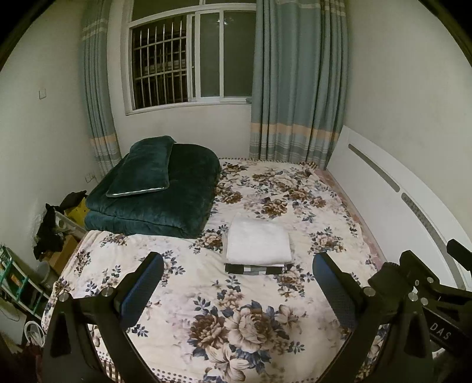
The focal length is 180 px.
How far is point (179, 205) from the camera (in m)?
0.89
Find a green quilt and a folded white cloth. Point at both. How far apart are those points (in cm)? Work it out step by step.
Green quilt: at (153, 200), depth ≈ 90.0 cm
Folded white cloth: at (258, 243), depth ≈ 71.1 cm
Offset in the image plane ≈ 56.2 cm
Depth offset = 90.0 - 71.1 = 18.9 cm
Distance = sqrt(offset in the image plane^2 + depth offset^2) = sqrt(56.2^2 + 18.9^2) = 59.3 cm
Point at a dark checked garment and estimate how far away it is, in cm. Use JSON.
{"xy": [254, 270], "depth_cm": 74.4}
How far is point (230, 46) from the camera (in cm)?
125.0
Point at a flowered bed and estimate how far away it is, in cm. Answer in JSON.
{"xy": [265, 339], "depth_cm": 51.0}
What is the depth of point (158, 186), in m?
0.93
